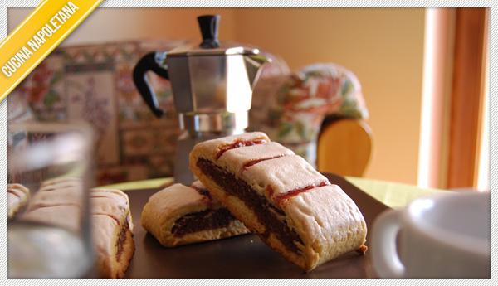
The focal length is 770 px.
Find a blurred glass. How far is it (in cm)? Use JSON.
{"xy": [49, 201], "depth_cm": 35.3}
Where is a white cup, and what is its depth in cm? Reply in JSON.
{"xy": [435, 238], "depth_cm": 34.9}
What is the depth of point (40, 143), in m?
0.375
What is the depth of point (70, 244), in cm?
34.2
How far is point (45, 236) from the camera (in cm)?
33.9
